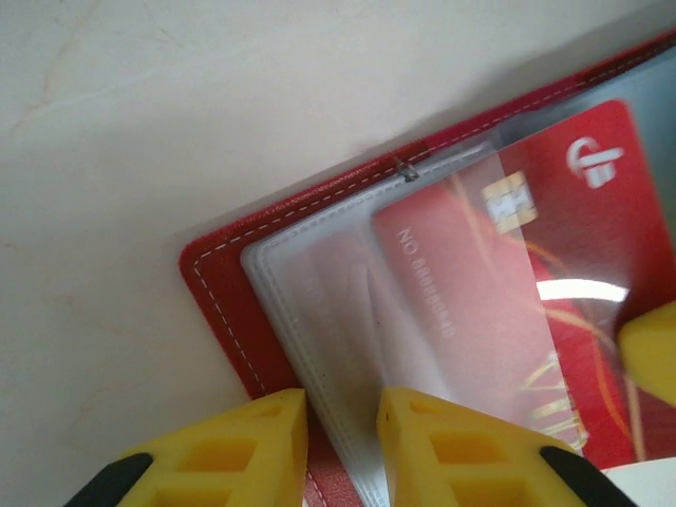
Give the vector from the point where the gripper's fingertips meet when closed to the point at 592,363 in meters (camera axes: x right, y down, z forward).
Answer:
(0.057, -0.009, 0.001)

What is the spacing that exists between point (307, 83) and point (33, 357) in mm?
73

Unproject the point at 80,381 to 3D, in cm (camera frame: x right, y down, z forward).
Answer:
(-5.0, 2.5, 7.9)

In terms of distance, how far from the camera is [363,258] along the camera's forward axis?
83 mm

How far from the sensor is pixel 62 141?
7.1cm

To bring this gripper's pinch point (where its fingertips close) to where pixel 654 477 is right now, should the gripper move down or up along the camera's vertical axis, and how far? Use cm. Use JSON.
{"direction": "down", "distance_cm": 4.4}

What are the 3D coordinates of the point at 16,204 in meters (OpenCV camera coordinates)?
(-0.055, -0.008, 0.071)

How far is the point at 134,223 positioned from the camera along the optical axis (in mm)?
77

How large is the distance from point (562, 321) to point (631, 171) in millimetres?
34

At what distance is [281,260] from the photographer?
80 millimetres

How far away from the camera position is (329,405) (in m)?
0.089

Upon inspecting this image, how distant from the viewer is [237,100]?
0.079 metres

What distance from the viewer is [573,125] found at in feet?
0.256

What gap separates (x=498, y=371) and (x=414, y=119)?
5.9 centimetres

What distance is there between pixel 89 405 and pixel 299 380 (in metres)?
0.041

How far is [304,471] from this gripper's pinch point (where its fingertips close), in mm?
16

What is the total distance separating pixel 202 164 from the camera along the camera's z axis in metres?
0.079

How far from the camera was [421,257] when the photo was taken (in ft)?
0.277

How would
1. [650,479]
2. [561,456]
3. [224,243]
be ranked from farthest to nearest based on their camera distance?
[650,479] > [224,243] > [561,456]

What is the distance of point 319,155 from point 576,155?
0.050 m

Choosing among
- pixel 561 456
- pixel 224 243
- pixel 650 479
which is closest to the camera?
pixel 561 456

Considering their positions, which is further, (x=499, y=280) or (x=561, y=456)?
(x=499, y=280)

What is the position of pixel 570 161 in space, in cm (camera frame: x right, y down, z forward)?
(4.5, -1.8, 8.0)

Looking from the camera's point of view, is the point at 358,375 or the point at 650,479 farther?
the point at 650,479

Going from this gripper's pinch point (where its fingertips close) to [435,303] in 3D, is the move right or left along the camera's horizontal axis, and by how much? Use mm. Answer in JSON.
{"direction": "right", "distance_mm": 19}

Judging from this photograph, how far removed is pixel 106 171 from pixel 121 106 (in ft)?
0.039
